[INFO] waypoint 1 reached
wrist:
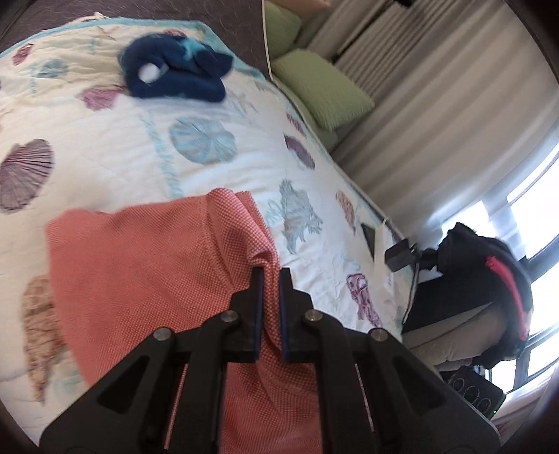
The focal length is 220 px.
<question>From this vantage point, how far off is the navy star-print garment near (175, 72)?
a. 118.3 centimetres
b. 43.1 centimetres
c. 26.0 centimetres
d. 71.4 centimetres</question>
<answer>c</answer>
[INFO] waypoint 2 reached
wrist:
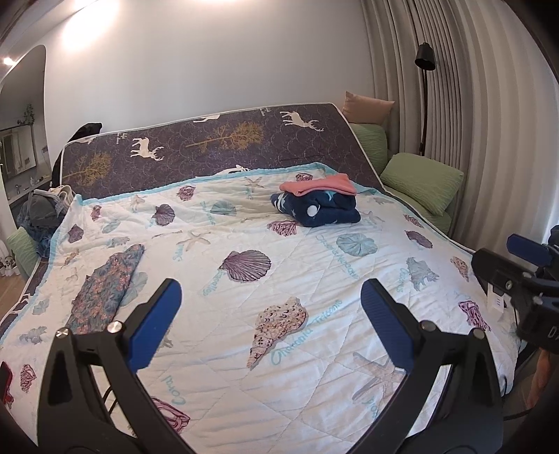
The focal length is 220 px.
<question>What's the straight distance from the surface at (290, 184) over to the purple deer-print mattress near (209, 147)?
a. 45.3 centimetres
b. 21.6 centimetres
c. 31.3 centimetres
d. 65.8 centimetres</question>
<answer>d</answer>
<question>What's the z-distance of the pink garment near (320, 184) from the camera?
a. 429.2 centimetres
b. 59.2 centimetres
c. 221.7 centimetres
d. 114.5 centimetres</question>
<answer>b</answer>
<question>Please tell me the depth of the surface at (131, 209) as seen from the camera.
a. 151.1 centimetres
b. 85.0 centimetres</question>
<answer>b</answer>
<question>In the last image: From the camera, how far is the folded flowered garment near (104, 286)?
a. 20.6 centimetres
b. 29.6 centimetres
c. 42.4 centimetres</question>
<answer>c</answer>
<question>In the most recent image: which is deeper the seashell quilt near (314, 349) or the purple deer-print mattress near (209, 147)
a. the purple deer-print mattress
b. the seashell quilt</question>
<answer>a</answer>
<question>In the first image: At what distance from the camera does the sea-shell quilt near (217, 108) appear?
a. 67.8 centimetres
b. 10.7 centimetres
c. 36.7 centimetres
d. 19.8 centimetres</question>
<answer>c</answer>
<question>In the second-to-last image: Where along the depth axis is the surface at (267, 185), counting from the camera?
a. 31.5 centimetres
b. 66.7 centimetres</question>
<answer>a</answer>
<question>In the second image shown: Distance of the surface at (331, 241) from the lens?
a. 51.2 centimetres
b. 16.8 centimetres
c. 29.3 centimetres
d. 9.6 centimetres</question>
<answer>a</answer>
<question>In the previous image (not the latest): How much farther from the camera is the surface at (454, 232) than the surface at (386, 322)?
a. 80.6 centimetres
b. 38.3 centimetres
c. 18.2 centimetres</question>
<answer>c</answer>
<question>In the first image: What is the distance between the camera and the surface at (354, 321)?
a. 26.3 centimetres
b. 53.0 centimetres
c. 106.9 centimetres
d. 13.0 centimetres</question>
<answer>a</answer>
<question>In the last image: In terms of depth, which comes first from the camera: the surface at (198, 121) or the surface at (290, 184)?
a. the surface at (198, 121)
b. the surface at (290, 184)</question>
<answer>b</answer>
